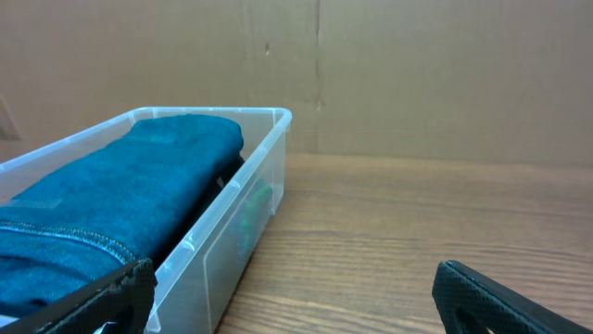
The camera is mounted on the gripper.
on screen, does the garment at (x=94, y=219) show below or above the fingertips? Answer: Above
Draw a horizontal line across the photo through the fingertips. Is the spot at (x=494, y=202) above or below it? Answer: Above
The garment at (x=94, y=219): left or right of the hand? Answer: Left
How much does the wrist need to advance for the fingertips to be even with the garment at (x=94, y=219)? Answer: 12.5 cm
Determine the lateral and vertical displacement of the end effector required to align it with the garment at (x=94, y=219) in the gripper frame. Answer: Left by 16.0 cm / down by 6.6 cm
